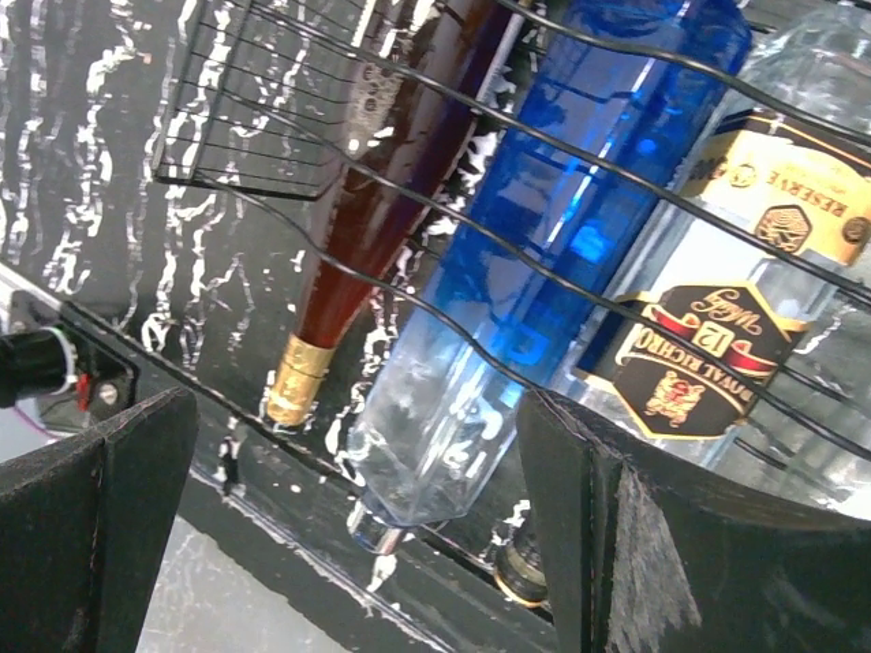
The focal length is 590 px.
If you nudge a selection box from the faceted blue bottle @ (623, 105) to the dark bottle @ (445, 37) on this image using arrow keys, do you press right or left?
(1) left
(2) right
1
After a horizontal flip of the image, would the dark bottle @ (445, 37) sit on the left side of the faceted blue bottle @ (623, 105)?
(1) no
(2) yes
1
